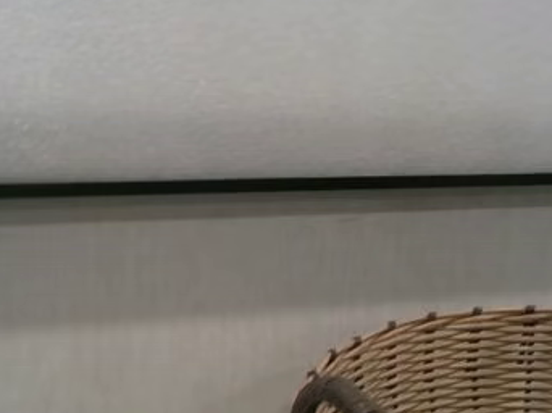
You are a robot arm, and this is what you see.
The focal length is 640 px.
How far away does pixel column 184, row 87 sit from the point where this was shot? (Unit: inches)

19.1 in

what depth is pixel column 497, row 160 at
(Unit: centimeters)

57.8 cm

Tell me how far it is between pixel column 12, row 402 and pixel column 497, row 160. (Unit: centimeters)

47.5 cm

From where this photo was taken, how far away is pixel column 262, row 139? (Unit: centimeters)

51.1 cm

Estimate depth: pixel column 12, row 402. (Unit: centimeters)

52.2 cm

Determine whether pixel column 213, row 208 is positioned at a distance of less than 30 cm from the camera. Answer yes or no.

No

